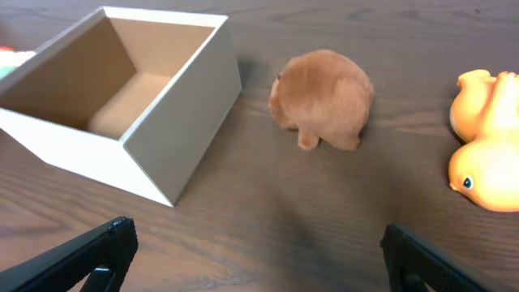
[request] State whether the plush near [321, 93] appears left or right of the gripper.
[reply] My answer: right.
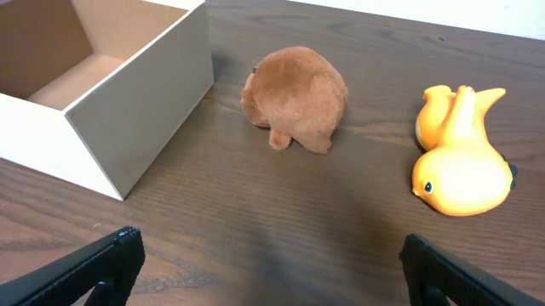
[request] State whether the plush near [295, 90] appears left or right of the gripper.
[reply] My answer: right.
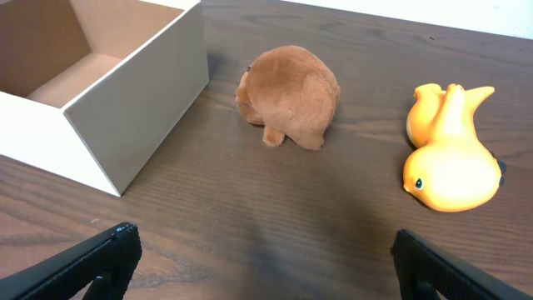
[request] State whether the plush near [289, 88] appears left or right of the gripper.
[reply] My answer: right.
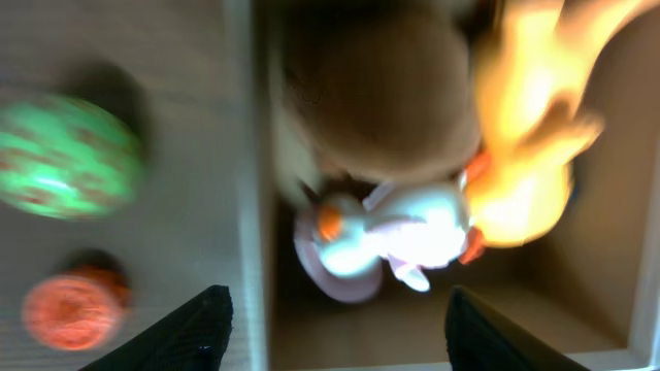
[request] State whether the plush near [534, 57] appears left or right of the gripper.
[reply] My answer: right.
